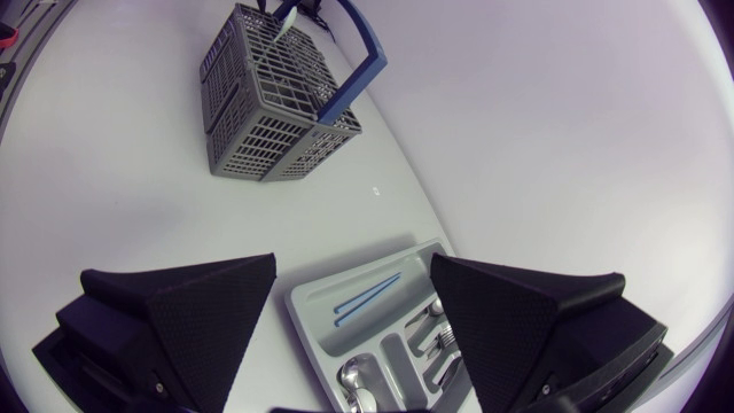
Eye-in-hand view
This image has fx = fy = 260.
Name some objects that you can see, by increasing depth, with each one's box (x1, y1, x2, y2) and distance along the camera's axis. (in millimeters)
1. gray dishwasher cutlery basket: [200, 0, 386, 181]; 204 mm
2. metal spoon: [339, 358, 359, 391]; 242 mm
3. gray cutlery tray: [286, 240, 471, 412]; 333 mm
4. metal fork: [425, 326, 455, 360]; 409 mm

